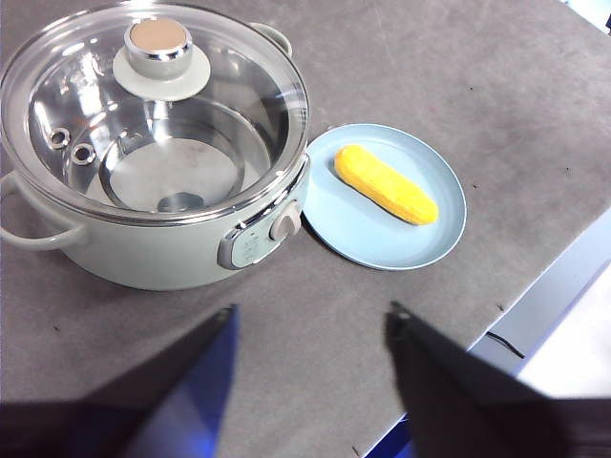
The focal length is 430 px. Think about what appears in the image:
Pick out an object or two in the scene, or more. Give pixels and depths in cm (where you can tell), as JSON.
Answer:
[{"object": "plate", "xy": [354, 224], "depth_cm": 48.3}, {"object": "table", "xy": [476, 86], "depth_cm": 64.8}, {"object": "steamer", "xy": [162, 244], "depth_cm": 32.0}, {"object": "corn", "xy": [385, 184], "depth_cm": 48.9}, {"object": "lid", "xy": [153, 106]}]

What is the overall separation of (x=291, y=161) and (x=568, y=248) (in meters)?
0.37

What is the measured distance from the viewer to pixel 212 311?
1.362 feet

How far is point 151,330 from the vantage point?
39.8 cm

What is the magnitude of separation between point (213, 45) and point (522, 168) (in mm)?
418

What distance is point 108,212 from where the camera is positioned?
296mm

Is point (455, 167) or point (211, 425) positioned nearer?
point (211, 425)

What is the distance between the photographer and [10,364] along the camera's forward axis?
0.36 meters

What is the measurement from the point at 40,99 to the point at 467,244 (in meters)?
0.44

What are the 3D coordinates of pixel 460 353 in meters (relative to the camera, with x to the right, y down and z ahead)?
(0.033, 0.028, 0.097)

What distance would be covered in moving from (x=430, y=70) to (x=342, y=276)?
1.233 ft

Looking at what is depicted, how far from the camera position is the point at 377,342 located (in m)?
0.43

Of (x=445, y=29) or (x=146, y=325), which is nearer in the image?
(x=146, y=325)

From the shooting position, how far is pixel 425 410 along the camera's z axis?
10.1 centimetres

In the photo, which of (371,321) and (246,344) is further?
(371,321)

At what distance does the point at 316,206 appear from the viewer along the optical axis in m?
0.48

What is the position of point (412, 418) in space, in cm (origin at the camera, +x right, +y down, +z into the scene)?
(2.5, 4.7, 10.9)

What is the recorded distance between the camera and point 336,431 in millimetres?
379
